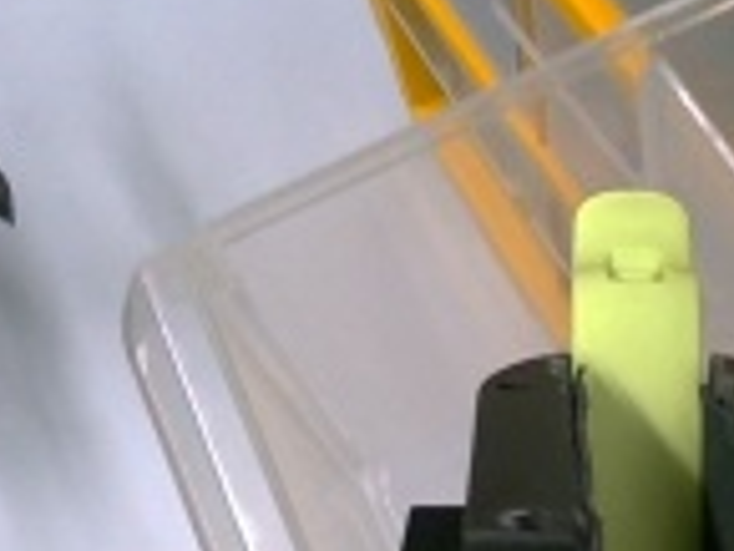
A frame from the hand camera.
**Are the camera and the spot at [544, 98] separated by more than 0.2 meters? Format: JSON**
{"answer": false}

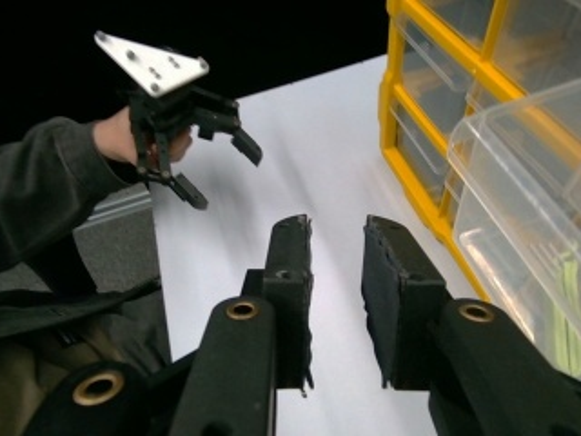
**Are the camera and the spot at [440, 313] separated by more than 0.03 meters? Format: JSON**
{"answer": true}

